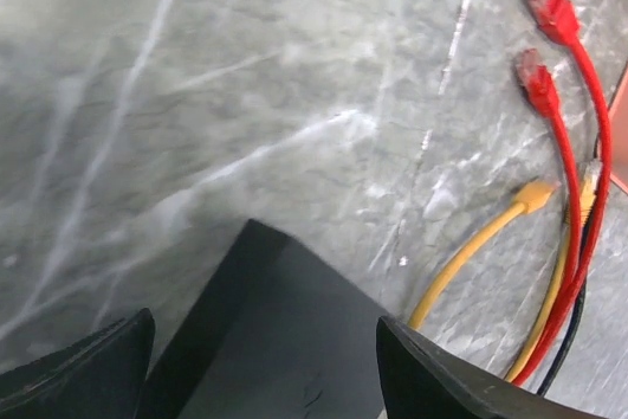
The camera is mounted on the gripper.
[request] The yellow plug seen at (535, 194), left of the hand or right of it? Answer in JSON.
[reply] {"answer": "right"}
[request] Would a move to the left bring the gripper in line with the red plug seen at (554, 10)? Answer in JSON.
[reply] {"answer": false}
